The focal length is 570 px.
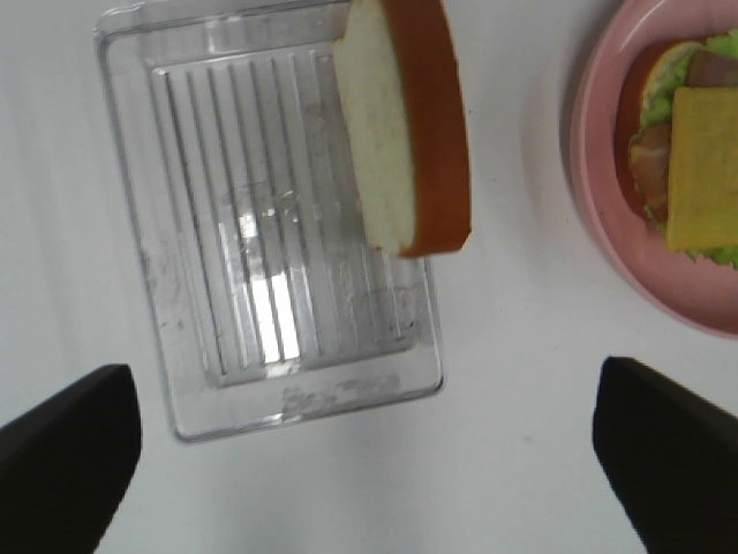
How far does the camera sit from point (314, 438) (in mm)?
325

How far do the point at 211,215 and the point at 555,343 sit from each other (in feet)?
0.683

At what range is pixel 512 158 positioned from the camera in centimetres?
32.1

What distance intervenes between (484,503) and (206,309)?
19.6 centimetres

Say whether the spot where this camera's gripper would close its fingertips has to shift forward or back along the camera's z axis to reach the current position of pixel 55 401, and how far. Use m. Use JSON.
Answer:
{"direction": "back", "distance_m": 0.022}

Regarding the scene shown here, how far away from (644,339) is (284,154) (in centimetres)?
23.2

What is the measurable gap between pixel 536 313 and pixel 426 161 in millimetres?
180

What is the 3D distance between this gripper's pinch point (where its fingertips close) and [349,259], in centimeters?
20.2

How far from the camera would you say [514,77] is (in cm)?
31.8

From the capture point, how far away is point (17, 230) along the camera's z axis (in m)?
0.307

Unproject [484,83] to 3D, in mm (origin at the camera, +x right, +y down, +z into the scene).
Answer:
(66, -93, 317)

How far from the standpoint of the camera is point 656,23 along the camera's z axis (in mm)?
312

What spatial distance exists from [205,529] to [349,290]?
0.518 ft

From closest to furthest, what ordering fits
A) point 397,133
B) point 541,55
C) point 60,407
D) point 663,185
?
1. point 60,407
2. point 397,133
3. point 663,185
4. point 541,55

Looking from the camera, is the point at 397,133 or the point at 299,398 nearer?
the point at 397,133

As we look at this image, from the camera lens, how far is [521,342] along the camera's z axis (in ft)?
1.077

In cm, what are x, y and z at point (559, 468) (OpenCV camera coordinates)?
(11.3, 12.6, 33.5)

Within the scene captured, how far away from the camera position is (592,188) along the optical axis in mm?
311

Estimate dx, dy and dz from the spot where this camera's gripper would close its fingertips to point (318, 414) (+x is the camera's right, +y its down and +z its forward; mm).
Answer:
(-27, 61, 203)

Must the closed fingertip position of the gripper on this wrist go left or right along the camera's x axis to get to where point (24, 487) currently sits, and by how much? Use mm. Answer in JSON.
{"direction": "left", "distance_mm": 49}

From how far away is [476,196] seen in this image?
32.1 cm

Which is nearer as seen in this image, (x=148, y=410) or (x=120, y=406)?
(x=120, y=406)

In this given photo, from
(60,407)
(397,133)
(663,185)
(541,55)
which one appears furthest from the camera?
(541,55)

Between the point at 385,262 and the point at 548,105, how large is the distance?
0.126 metres

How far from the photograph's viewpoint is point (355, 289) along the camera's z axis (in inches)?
12.67

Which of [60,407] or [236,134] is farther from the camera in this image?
[236,134]

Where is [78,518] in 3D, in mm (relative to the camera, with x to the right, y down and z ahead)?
(-49, 45, 97)
